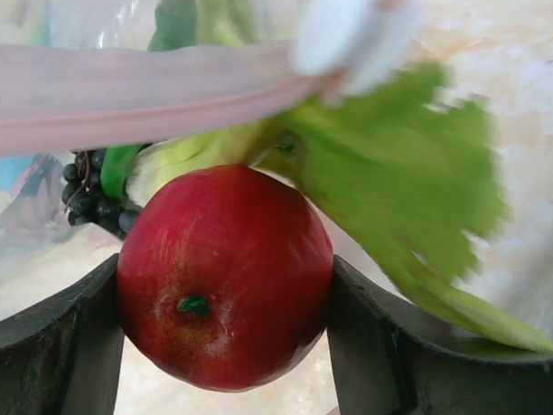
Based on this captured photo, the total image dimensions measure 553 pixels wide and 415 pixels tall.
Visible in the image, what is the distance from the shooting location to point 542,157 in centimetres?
26.1

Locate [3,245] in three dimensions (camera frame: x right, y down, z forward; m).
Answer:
(-0.271, 0.038, 0.361)

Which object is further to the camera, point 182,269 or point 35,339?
point 182,269

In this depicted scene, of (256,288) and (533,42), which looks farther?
(533,42)

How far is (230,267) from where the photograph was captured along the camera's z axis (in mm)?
105

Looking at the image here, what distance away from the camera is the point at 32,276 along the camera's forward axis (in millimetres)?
356

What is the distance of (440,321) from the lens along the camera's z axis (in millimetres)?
89

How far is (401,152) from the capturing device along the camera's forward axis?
0.401ft

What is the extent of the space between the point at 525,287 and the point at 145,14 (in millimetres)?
395

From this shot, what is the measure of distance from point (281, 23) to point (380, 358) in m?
0.289

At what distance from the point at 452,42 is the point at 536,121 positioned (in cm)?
7.8

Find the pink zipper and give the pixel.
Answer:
(65, 102)

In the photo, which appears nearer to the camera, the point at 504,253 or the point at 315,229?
the point at 315,229

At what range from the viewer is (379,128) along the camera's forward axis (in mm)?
124

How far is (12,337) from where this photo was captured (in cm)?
6.9

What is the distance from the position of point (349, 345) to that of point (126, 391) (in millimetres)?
289

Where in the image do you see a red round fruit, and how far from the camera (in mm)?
(223, 274), 104 mm

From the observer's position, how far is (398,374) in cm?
8.3

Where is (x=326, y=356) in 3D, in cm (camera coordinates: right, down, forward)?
(3.5, 10.7, 28.4)
